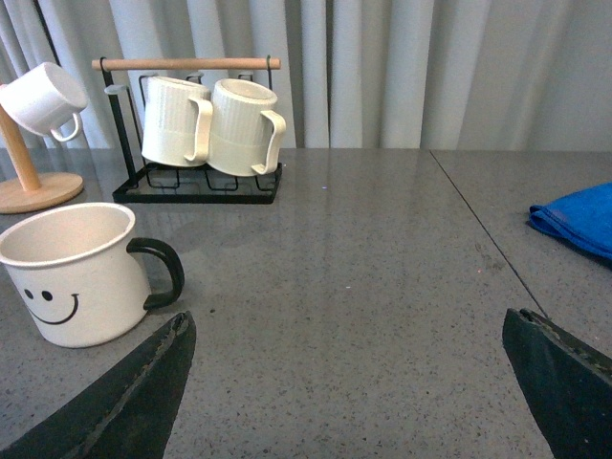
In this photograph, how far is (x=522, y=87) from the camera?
2.120ft

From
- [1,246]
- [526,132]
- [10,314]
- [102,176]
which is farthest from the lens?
[526,132]

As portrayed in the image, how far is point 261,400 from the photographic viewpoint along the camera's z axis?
0.249 meters

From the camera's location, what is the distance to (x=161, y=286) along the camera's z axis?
13.45 inches

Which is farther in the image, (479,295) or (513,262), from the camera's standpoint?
(513,262)

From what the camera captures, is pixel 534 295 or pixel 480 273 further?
pixel 480 273

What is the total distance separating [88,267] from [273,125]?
242mm

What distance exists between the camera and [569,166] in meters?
0.620

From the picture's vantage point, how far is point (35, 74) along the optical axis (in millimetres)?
430

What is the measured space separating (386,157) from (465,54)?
0.201m

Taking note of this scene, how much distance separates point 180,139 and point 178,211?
94mm

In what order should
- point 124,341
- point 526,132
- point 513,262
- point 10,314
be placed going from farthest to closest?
point 526,132 → point 513,262 → point 10,314 → point 124,341

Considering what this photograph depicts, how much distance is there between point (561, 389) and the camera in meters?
0.080

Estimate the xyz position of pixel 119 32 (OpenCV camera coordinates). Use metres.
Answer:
(-0.300, -0.324, 0.605)

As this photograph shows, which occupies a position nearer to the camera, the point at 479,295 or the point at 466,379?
the point at 466,379

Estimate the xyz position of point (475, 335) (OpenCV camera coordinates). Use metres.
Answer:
(0.133, 0.079, 0.297)

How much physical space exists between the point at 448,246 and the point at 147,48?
0.556 meters

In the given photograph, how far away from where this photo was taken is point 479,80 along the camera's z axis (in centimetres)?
64.1

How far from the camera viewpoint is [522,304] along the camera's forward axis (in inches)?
12.90

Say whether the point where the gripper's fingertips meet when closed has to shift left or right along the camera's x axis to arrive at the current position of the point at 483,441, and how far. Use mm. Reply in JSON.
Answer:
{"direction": "right", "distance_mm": 98}

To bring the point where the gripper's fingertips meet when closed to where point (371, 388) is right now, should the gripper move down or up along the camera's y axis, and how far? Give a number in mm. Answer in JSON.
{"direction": "down", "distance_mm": 82}

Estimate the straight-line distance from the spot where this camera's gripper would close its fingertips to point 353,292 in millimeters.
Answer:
247

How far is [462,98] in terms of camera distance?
0.646 m

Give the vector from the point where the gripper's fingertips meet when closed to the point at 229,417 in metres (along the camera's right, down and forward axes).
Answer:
(-0.057, 0.093, 0.138)

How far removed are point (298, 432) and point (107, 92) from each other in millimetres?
398

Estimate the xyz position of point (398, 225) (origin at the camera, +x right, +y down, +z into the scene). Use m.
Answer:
(0.108, -0.011, 0.449)

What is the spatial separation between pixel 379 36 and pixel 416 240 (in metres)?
0.378
